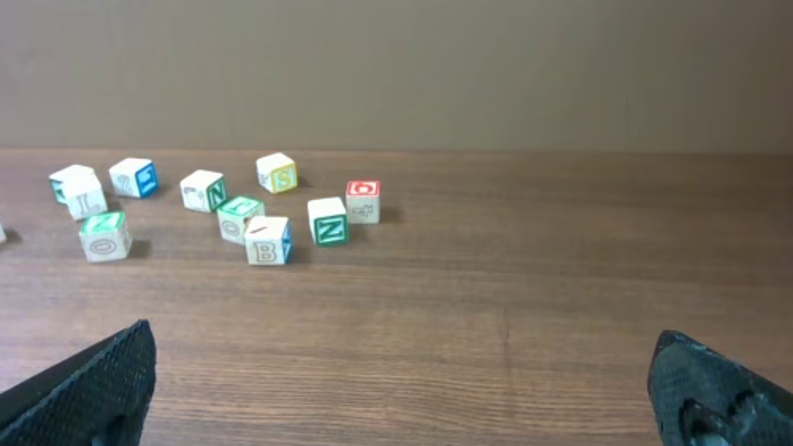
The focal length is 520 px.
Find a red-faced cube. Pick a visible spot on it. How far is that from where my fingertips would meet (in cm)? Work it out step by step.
Where the fingertips would meet: at (401, 356), depth ≈ 9.5 cm
Red-faced cube: at (363, 189), depth ≈ 48.1 cm
Ahead = object depth - fingertip depth = 48.1 - 9.5 = 38.6 cm
Right of the fingertips ≈ -3.6 cm
Down from the fingertips ≈ -1.4 cm
Straight-line distance = sqrt(ahead^2 + right^2 + down^2) = sqrt(38.6^2 + (-3.6)^2 + (-1.4)^2) = 38.8 cm
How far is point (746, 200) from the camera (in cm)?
51.9
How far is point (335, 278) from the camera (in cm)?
41.0
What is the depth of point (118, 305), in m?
0.38
